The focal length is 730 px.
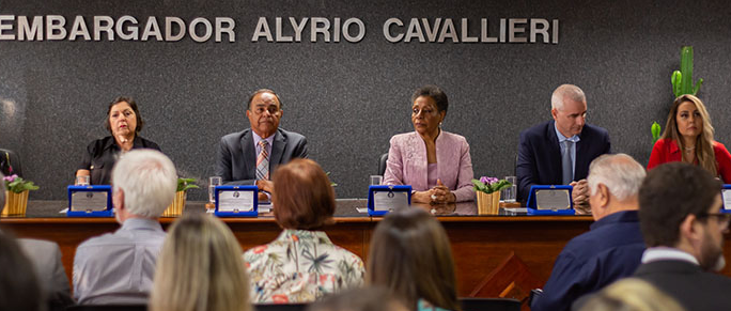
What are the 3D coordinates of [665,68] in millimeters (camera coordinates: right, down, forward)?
(2484, -718, 6134)

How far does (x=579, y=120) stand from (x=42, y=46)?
4.06 metres

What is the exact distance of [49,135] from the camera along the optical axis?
5.73 metres

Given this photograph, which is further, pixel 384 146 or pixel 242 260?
pixel 384 146

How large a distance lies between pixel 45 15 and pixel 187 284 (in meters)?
4.87

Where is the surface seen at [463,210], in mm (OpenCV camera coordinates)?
(506, 283, 3803)

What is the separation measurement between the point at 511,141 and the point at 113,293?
437 cm

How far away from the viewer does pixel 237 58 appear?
5.78m

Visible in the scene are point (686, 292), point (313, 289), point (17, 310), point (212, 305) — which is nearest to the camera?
point (17, 310)

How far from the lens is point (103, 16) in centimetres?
564

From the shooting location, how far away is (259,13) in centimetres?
575

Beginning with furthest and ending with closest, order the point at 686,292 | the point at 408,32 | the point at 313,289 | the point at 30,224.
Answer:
the point at 408,32 → the point at 30,224 → the point at 313,289 → the point at 686,292

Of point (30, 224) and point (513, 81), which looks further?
point (513, 81)

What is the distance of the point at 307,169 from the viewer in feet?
7.81

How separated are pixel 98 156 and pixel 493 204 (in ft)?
7.99

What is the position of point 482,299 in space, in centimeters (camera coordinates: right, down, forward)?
(35, 43, 220)

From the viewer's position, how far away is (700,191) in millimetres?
1900

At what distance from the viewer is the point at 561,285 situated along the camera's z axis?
7.99ft

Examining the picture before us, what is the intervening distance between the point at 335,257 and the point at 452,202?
6.28 ft

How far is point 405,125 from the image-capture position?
5974 millimetres

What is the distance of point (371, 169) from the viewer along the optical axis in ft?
19.7

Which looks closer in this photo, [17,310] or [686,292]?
[17,310]

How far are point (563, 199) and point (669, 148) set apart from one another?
1038mm
